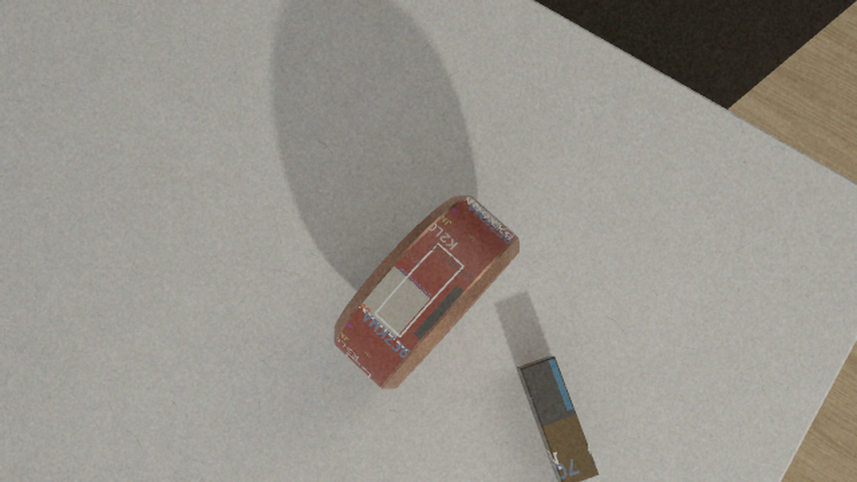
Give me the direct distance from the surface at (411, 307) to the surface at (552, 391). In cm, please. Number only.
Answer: 9.4
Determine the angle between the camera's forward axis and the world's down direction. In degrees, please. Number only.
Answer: 9
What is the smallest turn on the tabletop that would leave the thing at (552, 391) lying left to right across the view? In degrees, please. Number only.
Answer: 71
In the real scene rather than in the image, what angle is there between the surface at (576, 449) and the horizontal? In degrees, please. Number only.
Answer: 0
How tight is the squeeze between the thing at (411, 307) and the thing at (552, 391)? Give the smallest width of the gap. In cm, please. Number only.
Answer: 3.5
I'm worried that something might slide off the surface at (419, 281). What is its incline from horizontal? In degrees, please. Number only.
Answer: 2
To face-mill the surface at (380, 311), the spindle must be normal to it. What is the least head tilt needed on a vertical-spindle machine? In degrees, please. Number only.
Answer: 26
